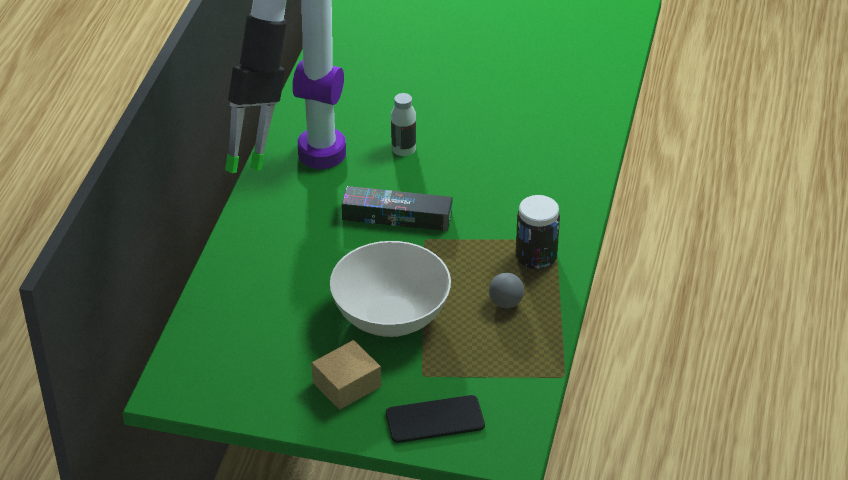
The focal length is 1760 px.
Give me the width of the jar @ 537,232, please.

7 centimeters

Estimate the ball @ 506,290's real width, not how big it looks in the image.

5 centimeters

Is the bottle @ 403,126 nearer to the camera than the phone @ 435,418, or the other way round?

the phone

